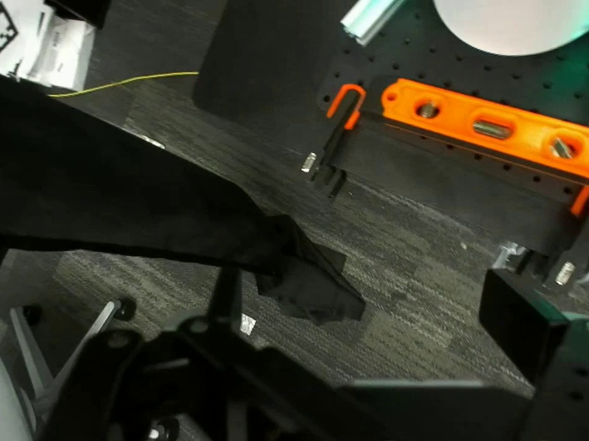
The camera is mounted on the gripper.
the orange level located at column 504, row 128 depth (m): 0.387
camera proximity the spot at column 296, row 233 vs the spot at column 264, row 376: spot at column 264, row 376
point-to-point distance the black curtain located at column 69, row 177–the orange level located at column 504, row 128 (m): 0.389
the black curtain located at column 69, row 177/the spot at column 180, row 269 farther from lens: spot at column 180, row 269
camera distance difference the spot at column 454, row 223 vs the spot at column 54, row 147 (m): 0.765
